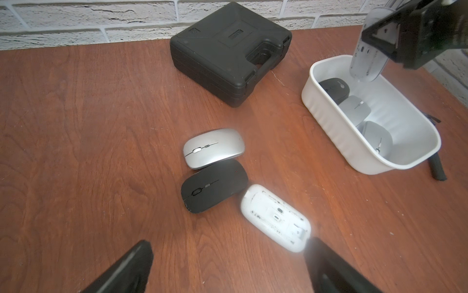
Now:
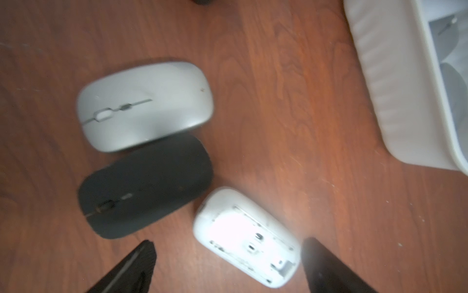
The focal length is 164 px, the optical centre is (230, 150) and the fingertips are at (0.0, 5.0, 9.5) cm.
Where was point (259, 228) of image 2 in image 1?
[279, 205]
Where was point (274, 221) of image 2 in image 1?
[288, 204]
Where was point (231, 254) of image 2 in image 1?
[265, 220]
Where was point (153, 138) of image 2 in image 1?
[218, 160]
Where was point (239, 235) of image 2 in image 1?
[268, 208]
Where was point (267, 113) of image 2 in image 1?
[273, 150]
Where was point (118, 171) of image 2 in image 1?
[203, 174]
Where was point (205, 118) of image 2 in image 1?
[242, 151]
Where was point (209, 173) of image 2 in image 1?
[246, 177]
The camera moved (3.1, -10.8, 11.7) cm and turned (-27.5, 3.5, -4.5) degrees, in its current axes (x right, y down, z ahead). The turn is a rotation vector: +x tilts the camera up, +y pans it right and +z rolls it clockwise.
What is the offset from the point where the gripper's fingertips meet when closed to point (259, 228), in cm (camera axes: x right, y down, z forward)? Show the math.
Same point in image 1: (279, 205)
Lens distortion: small
Without the rotation = (279, 205) rotated by (27.5, -3.5, 4.5) degrees = (265, 127)
Disparity in y = 127 - 228 = -101 px
Pixels from centre = 127 - 150 = -23 px
Depth = (focal length * move down - pixels from centre * move ahead) / disparity = (164 * (-10.8) - (-23) * 11.7) / (-101) = (-1771.2 - (-269.1)) / (-101) = -1502.1 / (-101) = 14.9 cm
Right of the camera ≈ 2.6 cm
Down from the camera ≈ 6.7 cm
From the fingertips = (right, down, depth) - fingertips = (2.6, 6.7, 14.9) - (0.0, 5.0, 9.5) = (2.6, 1.7, 5.4) cm
Is that point where the fingertips would close? no
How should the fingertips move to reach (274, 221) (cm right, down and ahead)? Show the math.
Same point in image 1: (288, 204)
Lens distortion: small
Without the rotation = (288, 204) rotated by (27.5, -3.5, 4.5) degrees = (274, 127)
Disparity in y = 127 - 221 = -94 px
Pixels from centre = 127 - 150 = -23 px
Depth = (focal length * move down - pixels from centre * move ahead) / disparity = (164 * (-10.8) - (-23) * 11.7) / (-94) = (-1771.2 - (-269.1)) / (-94) = -1502.1 / (-94) = 16.0 cm
Right of the camera ≈ 4.3 cm
Down from the camera ≈ 6.5 cm
From the fingertips = (right, down, depth) - fingertips = (4.3, 6.5, 16.0) - (0.0, 5.0, 9.5) = (4.3, 1.5, 6.5) cm
Is that point where the fingertips would close? no
